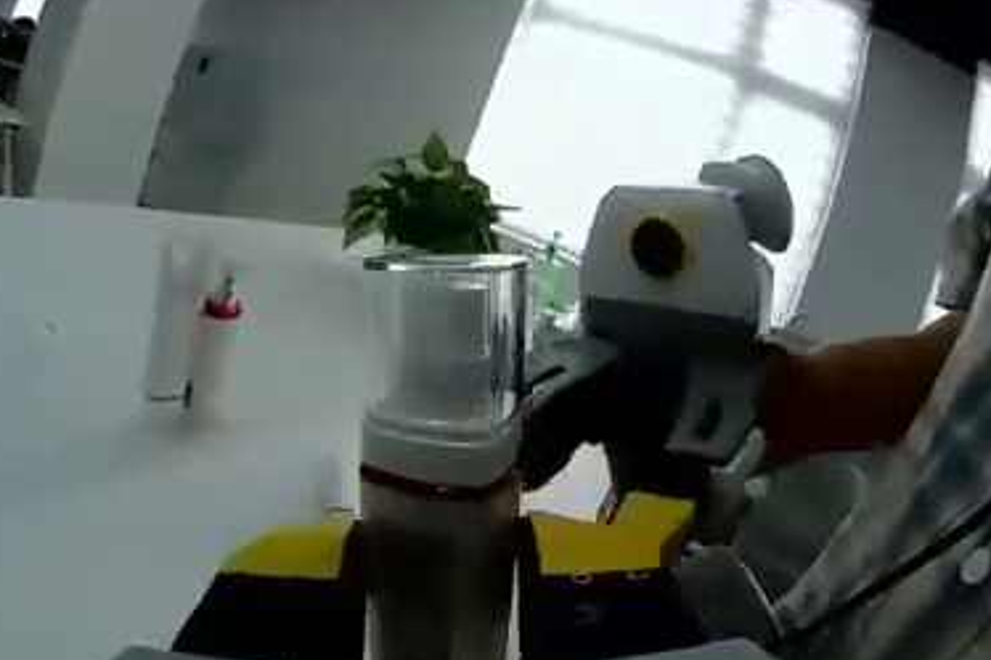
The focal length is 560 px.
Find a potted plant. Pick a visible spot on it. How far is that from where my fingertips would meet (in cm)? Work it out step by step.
Where the fingertips would meet: at (419, 478), depth: about 12.4 cm
Potted plant: at (425, 202), depth: about 123.3 cm
Forward = object depth - fingertip depth = 123.3 - 12.4 = 110.9 cm
Right of the fingertips: about -0.9 cm
Down from the fingertips: about -18.3 cm
Straight-line distance = sqrt(forward^2 + right^2 + down^2) = sqrt(110.9^2 + (-0.9)^2 + (-18.3)^2) = 112.4 cm
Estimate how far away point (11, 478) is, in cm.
31.6
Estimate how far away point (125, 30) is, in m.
2.332
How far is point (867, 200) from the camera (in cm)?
201.4
